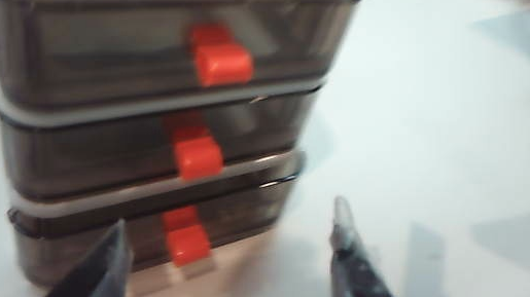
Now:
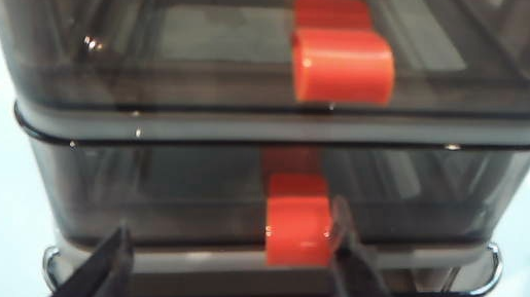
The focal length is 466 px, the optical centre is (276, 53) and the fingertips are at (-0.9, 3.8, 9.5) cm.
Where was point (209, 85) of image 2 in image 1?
[135, 79]
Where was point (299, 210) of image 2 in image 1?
[198, 147]
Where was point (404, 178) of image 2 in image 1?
[243, 119]
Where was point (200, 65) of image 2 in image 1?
[130, 68]
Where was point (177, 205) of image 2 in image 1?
[109, 160]
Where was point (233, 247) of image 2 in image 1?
[145, 179]
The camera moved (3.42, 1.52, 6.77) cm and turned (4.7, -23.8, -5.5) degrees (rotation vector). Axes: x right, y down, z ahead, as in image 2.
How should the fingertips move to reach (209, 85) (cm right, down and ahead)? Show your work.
In image 1: (135, 79)
Lens distortion: small
With the camera's turn undone = (135, 79) rotated by (-4.7, 23.8, 5.5) degrees = (329, 112)
Disparity in x = 329 - 209 = 120 px
Pixels from centre = 329 - 276 = 53 px
Depth = (focal length × move right - pixels from centre × move ahead) / disparity = (466 × 3.42 - 53 × 6.77) / 120 = (1593.72 - 358.81) / 120 = 1234.91 / 120 = 10.3 cm
Right of the camera = (x - centre x) × depth / focal length = (209 - 276) × 10.3 / 466 = -1.5 cm
Down from the camera = (y - centre y) × depth / focal length = (85 - 53) × 10.3 / 466 = 0.7 cm
Offset = (right, down, depth) - fingertips = (-1.5, 0.7, 10.3) - (-0.9, 3.8, 9.5) = (-0.6, -3.1, 0.8) cm
Between the fingers? no
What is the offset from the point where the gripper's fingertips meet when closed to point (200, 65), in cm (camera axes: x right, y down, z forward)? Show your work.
In image 1: (130, 68)
Lens distortion: small
With the camera's turn undone = (130, 68) rotated by (-4.7, 23.8, 5.5) degrees = (325, 101)
Disparity in x = 325 - 200 = 125 px
Pixels from centre = 325 - 276 = 49 px
Depth = (focal length × move right - pixels from centre × move ahead) / disparity = (466 × 3.42 - 49 × 6.77) / 125 = (1593.72 - 331.73) / 125 = 1261.99 / 125 = 10.1 cm
Right of the camera = (x - centre x) × depth / focal length = (200 - 276) × 10.1 / 466 = -1.6 cm
Down from the camera = (y - centre y) × depth / focal length = (65 - 53) × 10.1 / 466 = 0.3 cm
Offset = (right, down, depth) - fingertips = (-1.6, 0.3, 10.1) - (-0.9, 3.8, 9.5) = (-0.7, -3.5, 0.6) cm
Between the fingers? no
